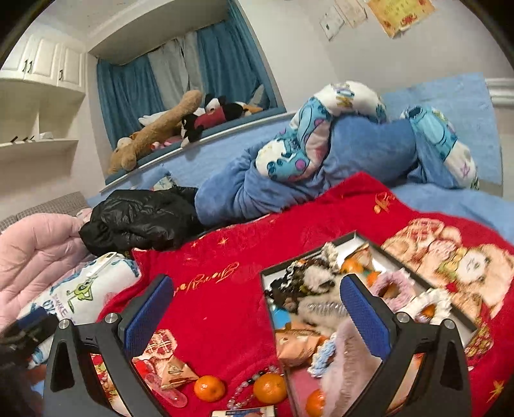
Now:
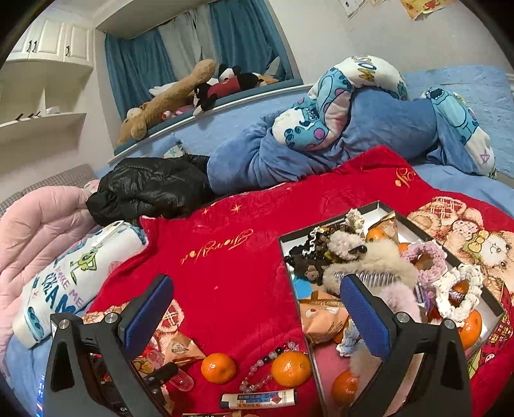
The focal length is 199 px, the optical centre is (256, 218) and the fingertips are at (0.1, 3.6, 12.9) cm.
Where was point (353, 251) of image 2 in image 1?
[323, 285]
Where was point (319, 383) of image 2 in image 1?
[293, 400]
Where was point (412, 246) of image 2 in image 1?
[382, 276]
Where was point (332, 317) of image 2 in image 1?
[302, 345]
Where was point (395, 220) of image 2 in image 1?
[369, 250]
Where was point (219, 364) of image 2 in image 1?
[210, 384]
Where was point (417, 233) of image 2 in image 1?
[391, 260]
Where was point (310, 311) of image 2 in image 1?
[283, 340]
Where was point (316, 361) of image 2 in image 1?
[291, 381]
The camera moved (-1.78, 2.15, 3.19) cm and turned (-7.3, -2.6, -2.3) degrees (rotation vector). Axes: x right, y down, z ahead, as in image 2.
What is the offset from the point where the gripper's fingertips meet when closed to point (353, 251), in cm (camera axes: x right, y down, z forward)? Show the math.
Same point in image 1: (323, 285)
Lens distortion: too large to triangulate
Depth by eye ≈ 20.1 cm
Right of the camera ≈ 10.9 cm
Down from the camera ≈ 3.8 cm
Offset = (right, down, depth) - fingertips = (10.9, 3.8, 20.1) - (0.1, 3.6, 12.9) = (10.8, 0.2, 7.2) cm
If I closed now, would that point be between the fingertips? no
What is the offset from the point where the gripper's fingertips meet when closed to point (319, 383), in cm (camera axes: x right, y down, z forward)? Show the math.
Same point in image 1: (293, 400)
Lens distortion: too large to triangulate
Depth by eye ≈ 12.6 cm
Right of the camera ≈ 5.7 cm
Down from the camera ≈ 15.0 cm
Offset = (right, down, depth) - fingertips = (5.7, 15.0, 12.6) - (0.1, 3.6, 12.9) = (5.6, 11.4, -0.3) cm
If I closed now, would that point be between the fingertips? no
